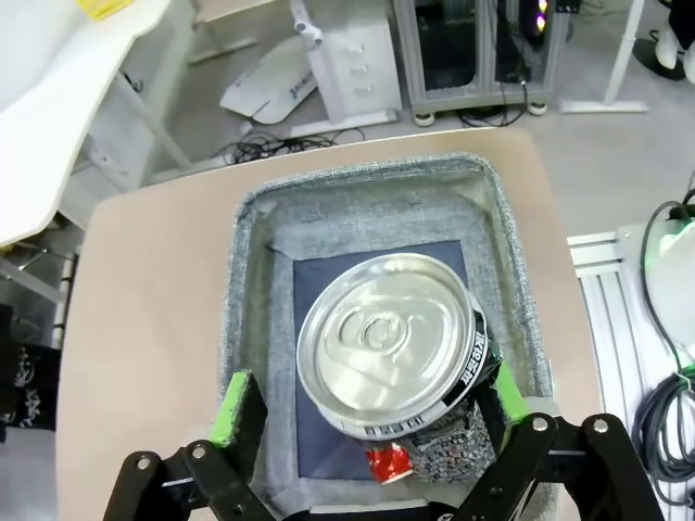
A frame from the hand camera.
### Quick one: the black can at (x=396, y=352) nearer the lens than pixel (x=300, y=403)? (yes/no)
yes

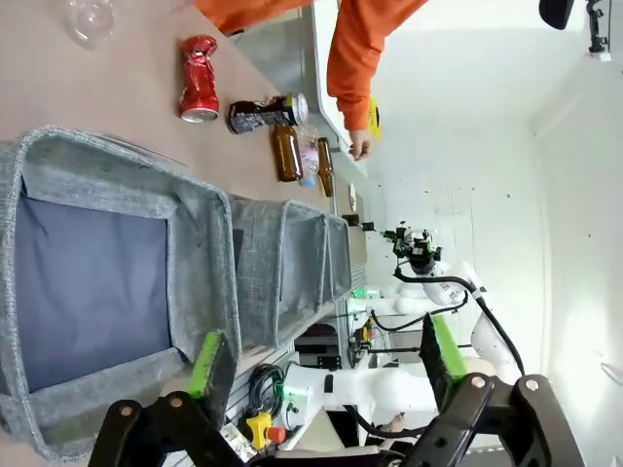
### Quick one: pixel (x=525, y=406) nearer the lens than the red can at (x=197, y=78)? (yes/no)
yes

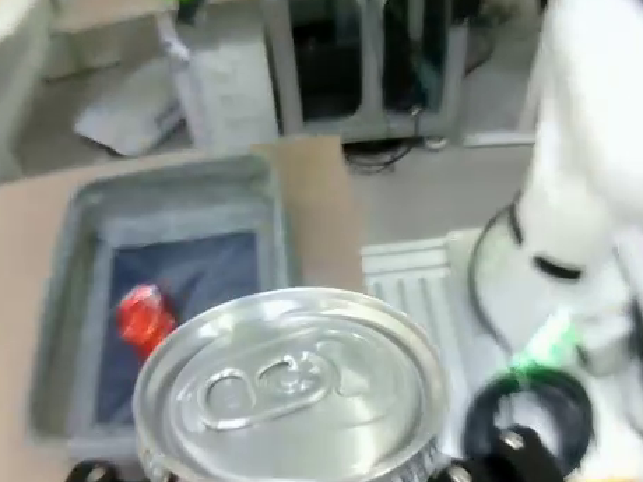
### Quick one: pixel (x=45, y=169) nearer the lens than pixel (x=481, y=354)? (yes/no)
no

